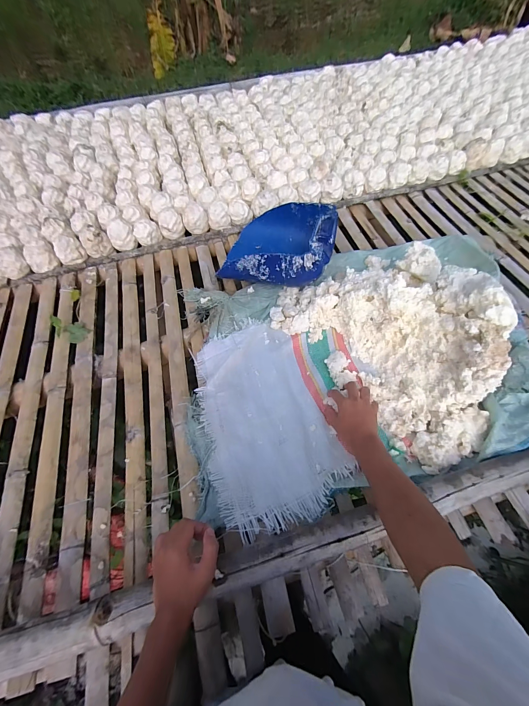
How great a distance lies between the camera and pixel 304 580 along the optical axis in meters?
0.51

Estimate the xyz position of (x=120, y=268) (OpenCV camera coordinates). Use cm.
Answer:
(-47.8, -28.0, 95.2)

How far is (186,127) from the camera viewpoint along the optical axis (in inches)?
48.59

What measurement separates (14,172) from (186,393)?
112.9cm

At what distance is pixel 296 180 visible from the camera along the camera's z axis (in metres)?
1.04

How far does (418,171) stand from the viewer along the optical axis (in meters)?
1.06

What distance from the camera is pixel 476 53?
56.46 inches

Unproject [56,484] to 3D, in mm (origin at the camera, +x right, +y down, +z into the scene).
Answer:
(-446, 280, 616)

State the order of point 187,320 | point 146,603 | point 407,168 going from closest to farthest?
point 146,603, point 187,320, point 407,168

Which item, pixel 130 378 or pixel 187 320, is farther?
pixel 187 320

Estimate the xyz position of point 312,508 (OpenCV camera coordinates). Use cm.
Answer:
(9.1, 29.2, 54.2)

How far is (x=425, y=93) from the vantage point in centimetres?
128.0

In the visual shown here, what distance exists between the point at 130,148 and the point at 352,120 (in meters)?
0.92

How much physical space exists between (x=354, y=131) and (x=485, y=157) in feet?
1.65

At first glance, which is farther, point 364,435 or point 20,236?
point 20,236

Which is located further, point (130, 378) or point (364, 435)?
point (130, 378)

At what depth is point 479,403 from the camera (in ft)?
2.06

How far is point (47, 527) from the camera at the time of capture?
1.872 feet

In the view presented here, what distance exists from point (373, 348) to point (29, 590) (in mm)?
850

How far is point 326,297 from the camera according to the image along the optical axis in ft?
2.43

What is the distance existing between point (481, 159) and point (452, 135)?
148mm

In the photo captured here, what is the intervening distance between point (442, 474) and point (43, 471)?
83.9 cm

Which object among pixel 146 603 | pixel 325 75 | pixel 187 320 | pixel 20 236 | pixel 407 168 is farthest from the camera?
pixel 325 75
